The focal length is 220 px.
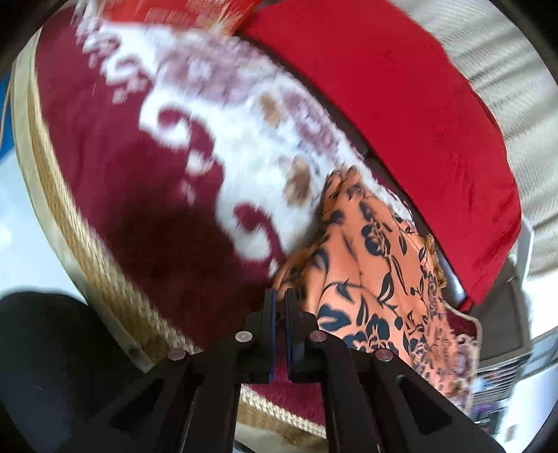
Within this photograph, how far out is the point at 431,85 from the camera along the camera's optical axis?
32.7 cm

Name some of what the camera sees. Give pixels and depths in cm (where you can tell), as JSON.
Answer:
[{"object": "dark-clothed leg", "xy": [42, 355]}, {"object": "orange cloth", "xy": [377, 265], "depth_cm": 18.3}]

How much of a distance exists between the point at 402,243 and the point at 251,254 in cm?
19.9

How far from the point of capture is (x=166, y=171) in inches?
4.74

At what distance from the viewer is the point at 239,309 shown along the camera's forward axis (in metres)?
0.126

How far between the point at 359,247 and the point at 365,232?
0.97 inches

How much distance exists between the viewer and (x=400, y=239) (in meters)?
0.239

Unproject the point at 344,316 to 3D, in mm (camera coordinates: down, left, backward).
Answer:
(51, -43, -130)

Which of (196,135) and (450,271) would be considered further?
(450,271)

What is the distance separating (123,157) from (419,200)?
0.531m

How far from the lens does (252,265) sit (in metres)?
0.144

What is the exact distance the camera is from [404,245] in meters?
0.243

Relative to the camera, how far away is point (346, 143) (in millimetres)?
341

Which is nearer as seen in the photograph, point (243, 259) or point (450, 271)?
point (243, 259)

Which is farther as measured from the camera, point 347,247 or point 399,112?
point 399,112

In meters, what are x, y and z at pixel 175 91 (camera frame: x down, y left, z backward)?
(-0.127, 0.088, -0.138)

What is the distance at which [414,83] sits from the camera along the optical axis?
33.3 cm

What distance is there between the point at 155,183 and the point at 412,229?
31.6cm
